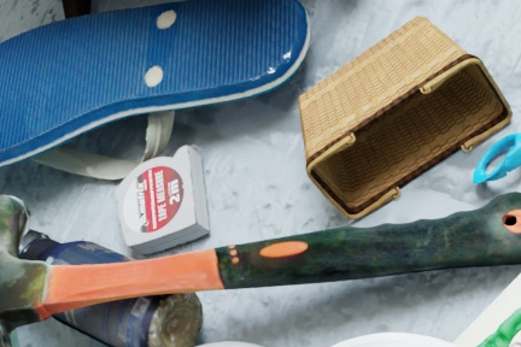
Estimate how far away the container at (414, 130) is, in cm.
64.0
